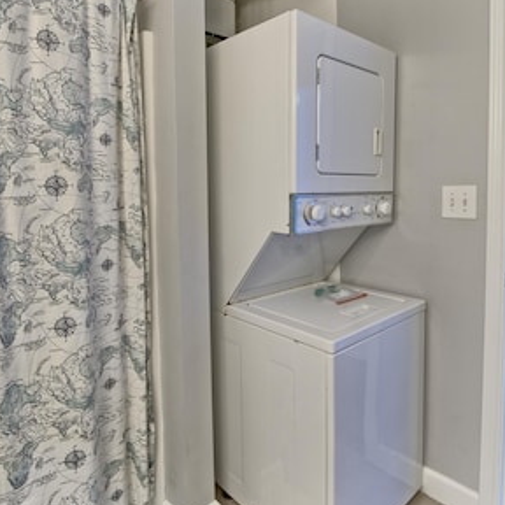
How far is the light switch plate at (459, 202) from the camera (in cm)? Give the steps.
Edges: (441, 202), (477, 202)
Real span: about 14.3 cm
Span in the image = 477 - 441 = 36 px
Focal length: about 410 px
Depth = focal length * real span / span in the image = 410 * 14.3 / 36 = 162.9 cm
